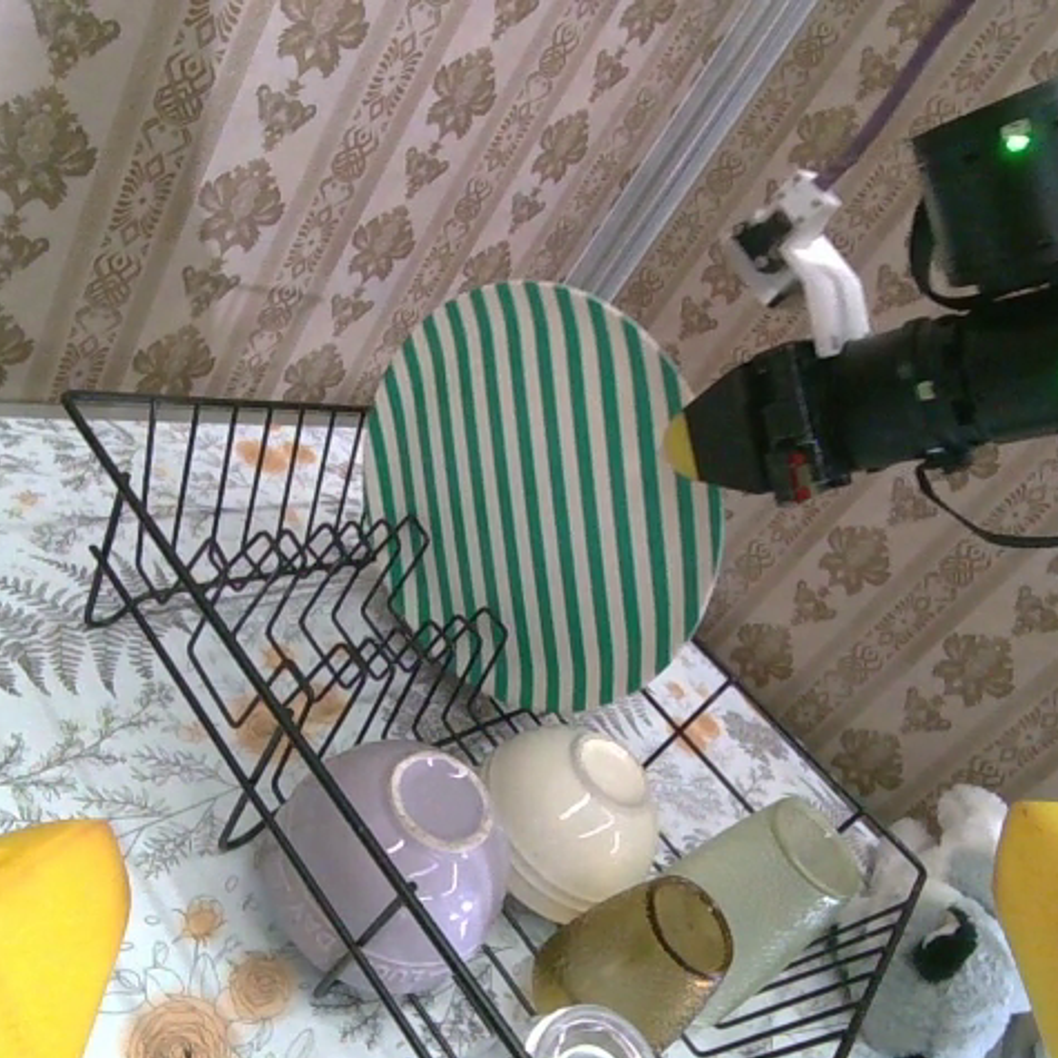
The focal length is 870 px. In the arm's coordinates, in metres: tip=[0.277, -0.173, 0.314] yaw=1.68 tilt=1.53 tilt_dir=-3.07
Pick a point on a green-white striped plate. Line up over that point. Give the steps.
Green-white striped plate: at (542, 502)
Spot straight below the gripper: below the picture
Error right in the picture ~ 0.078 m
Error up in the picture ~ 0.382 m
Picture right, in the arm's axes = (cos(yaw), sin(yaw)) = (cos(1.68), sin(1.68)) = (-0.109, 0.994)
Picture up, in the arm's axes = (-sin(yaw), cos(yaw)) = (-0.994, -0.109)
Move = error right * picture right + error up * picture up = 0.078 * (-0.109, 0.994) + 0.382 * (-0.994, -0.109) = (-0.388, 0.036) m
Target = tip + move = (0.277, -0.173) + (-0.388, 0.036) = (-0.111, -0.137) m
Length of the move = sqrt((-0.388)**2 + 0.036**2) = 0.390 m
Lined up before moving (within 0.02 m)? 0.390 >= 0.02, so no
